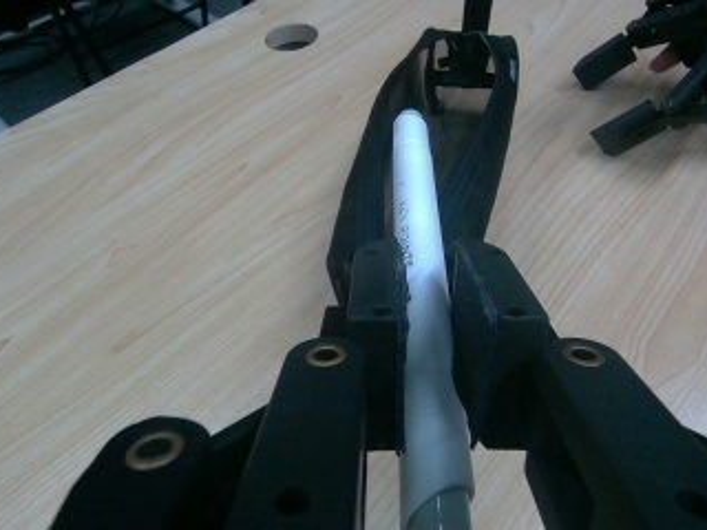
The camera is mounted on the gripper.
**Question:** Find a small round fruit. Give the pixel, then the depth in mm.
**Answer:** not found

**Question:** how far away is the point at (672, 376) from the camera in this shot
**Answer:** approximately 223 mm

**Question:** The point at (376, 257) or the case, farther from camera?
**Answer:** the case

